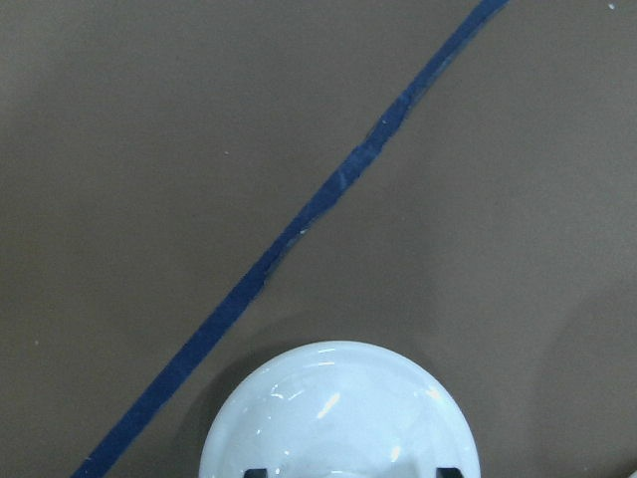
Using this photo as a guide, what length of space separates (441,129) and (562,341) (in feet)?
0.334

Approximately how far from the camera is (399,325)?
0.191 meters

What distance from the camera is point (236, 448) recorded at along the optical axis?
179 mm

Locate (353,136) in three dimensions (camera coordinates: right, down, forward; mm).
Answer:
(15, -44, 195)

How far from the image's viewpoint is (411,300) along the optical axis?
0.629 feet

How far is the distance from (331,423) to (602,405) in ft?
0.372

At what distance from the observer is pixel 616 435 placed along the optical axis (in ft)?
0.626

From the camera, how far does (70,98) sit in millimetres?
193

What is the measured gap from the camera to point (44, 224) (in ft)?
0.624

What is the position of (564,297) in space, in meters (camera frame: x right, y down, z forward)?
(0.103, 0.023, 0.194)

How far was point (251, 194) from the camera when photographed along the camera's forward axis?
0.193 meters

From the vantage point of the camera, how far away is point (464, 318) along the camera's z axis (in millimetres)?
192

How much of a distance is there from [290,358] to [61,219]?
110 mm

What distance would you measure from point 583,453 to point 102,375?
200mm

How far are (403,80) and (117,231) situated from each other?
0.135m

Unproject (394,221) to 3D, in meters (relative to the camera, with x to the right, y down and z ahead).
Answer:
(0.032, -0.008, 0.193)

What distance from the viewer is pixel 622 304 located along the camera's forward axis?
194mm

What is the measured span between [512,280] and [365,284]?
61mm
